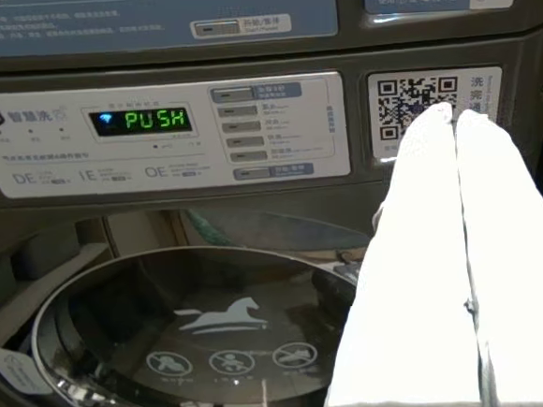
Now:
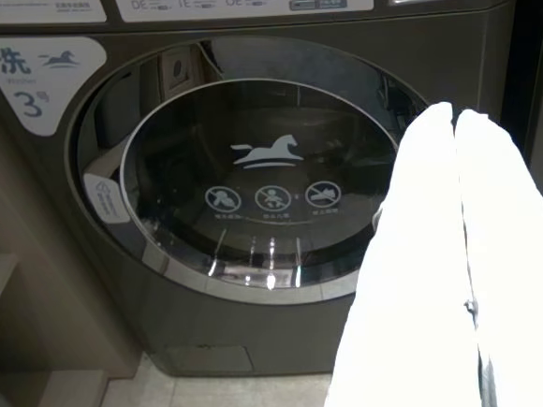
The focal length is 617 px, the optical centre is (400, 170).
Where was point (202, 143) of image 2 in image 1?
[136, 311]
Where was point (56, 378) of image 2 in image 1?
out of view
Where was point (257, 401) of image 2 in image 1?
out of view
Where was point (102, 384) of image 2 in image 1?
out of view
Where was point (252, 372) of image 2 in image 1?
out of view
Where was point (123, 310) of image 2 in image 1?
out of view
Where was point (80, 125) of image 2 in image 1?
out of view
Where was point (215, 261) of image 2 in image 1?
out of view
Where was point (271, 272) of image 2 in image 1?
out of view
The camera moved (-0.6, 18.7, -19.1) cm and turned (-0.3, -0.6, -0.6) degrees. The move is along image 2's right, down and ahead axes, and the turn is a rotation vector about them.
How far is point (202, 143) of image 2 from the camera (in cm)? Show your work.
Same point in image 1: (136, 311)
Lens distortion: small
Corrected for the turn = (136, 311) rotated by (0.3, 0.6, 0.6) degrees = (142, 304)
Shift in y = 304 − 143 = 161 px
Pixels from centre = 304 − 170 = 134 px
Depth = (focal length × move down − pixels from centre × move ahead) / shift = (617 × 18.7 − 134 × (-19.1)) / 161 = (11537.9 − (-2559.4)) / 161 = 14097.3 / 161 = 87.6 cm
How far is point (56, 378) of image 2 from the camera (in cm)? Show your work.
Same point in image 1: out of view, so can't triangulate
Depth by eye ≈ 130.3 cm
